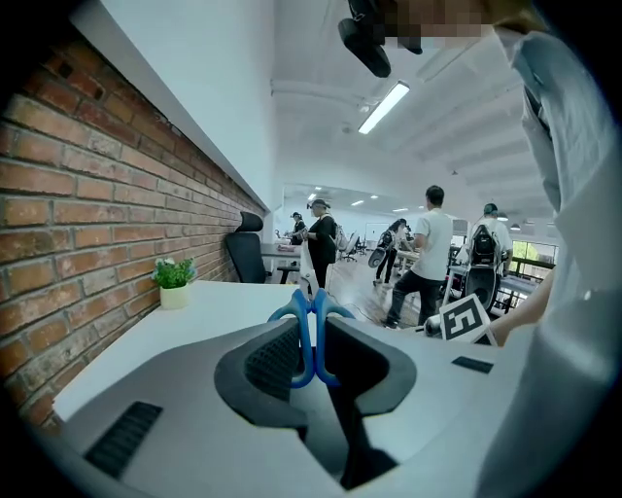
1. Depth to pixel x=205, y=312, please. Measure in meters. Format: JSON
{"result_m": 0.44}
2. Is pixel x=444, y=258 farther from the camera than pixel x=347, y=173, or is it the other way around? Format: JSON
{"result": "pixel x=347, y=173"}
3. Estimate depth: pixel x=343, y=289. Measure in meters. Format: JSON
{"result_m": 2.79}
